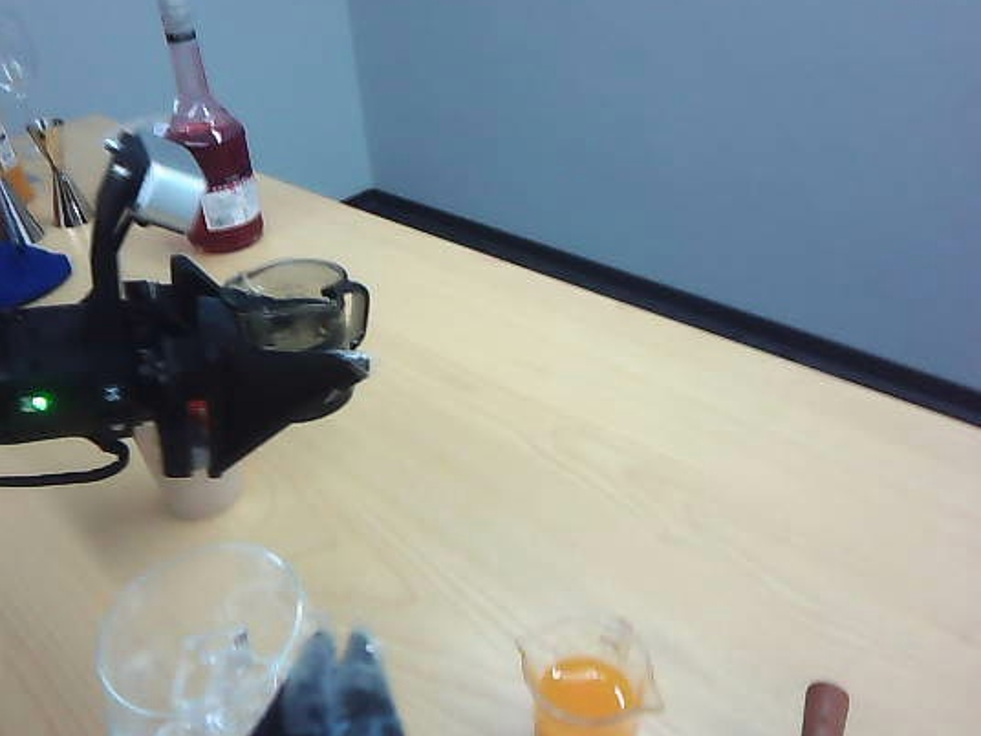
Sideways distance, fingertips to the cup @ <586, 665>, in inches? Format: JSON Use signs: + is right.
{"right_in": 3.5}
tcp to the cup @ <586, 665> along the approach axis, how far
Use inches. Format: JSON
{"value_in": 8.2}
